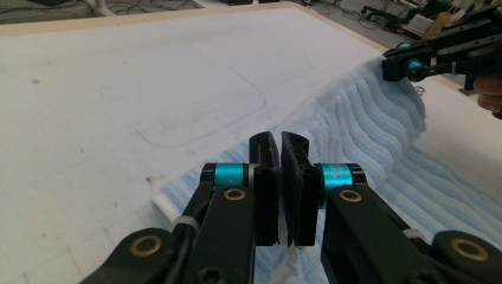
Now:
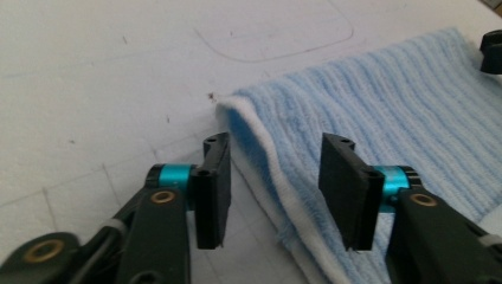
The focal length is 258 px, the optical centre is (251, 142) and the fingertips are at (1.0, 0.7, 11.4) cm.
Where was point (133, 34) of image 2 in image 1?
[87, 144]
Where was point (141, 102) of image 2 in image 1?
[94, 195]
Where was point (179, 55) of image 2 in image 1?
[123, 152]
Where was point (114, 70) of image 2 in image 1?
[74, 175]
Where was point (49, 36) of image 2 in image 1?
[24, 159]
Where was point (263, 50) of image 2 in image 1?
[189, 133]
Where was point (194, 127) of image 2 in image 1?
[135, 205]
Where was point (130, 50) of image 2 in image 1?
[86, 157]
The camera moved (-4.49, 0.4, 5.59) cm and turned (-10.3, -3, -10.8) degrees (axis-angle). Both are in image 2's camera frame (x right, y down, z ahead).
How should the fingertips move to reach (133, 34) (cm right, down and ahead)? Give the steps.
In image 1: (87, 144)
Lens distortion: small
Corrected for the turn = (87, 144) rotated by (10.3, 3, 10.8) degrees = (108, 68)
Disparity in y = 68 - 34 = 34 px
Pixels from centre = 68 - 142 = -74 px
Depth = (focal length × move down - pixels from centre × move ahead) / disparity = (258 × 0.4 - (-74) × 5.59) / 34 = (103.2 - (-413.66)) / 34 = 516.86 / 34 = 15.2 cm
Right of the camera = (x - centre x) × depth / focal length = (133 - 251) × 15.2 / 258 = -7.0 cm
Down from the camera = (y - centre y) × depth / focal length = (34 - 142) × 15.2 / 258 = -6.4 cm
Offset = (right, down, depth) - fingertips = (-7.0, -6.4, 15.2) - (1.0, 0.7, 11.4) = (-8.0, -7.1, 3.8) cm
Between the fingers? no
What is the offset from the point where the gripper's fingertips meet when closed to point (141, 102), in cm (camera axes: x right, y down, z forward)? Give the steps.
In image 1: (94, 195)
Lens distortion: small
Corrected for the turn = (94, 195) rotated by (10.3, 3, 10.8) degrees = (111, 120)
Disparity in x = 111 - 141 = -30 px
Pixels from centre = 111 - 251 = -140 px
Depth = (focal length × move right - pixels from centre × move ahead) / disparity = (258 × (-4.49) - (-140) × 5.59) / (-30) = (-1158.42 - (-782.6)) / (-30) = -375.82 / (-30) = 12.5 cm
Right of the camera = (x - centre x) × depth / focal length = (141 - 251) × 12.5 / 258 = -5.3 cm
Down from the camera = (y - centre y) × depth / focal length = (102 - 142) × 12.5 / 258 = -1.9 cm
Offset = (right, down, depth) - fingertips = (-5.3, -1.9, 12.5) - (1.0, 0.7, 11.4) = (-6.3, -2.6, 1.1) cm
Between the fingers? no
